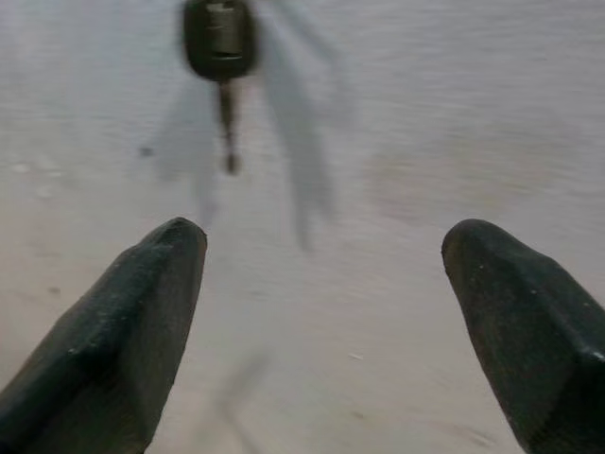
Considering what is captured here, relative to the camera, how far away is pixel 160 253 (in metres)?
0.075

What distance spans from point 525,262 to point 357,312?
0.153 metres

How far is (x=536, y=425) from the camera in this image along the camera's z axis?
0.066 m

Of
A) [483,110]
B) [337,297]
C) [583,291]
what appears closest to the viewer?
[583,291]

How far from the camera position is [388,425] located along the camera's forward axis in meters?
0.254

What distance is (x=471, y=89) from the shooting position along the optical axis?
140mm

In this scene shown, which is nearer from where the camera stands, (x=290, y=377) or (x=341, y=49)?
(x=341, y=49)

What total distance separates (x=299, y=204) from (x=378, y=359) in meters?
0.108

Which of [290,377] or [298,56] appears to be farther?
[290,377]

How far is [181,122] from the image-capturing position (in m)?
0.206

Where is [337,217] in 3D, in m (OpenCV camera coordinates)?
(0.018, -0.001, 0.194)

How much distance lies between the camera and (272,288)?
0.242 metres

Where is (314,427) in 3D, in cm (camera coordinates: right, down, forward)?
(1.0, 16.3, 29.7)

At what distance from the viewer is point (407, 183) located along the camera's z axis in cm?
16.9

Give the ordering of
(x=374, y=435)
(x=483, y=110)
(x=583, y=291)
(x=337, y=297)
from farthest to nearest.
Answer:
(x=374, y=435), (x=337, y=297), (x=483, y=110), (x=583, y=291)

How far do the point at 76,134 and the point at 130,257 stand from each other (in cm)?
22.8

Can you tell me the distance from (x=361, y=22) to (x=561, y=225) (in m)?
0.111

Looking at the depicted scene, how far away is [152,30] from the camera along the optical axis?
0.187 metres

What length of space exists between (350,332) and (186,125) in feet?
0.498

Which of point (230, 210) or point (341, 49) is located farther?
point (230, 210)

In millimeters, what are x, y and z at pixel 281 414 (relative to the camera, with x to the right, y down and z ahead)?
(-16, 160, 310)

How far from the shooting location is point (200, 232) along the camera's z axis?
0.331ft

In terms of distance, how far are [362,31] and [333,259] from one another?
11.3 cm
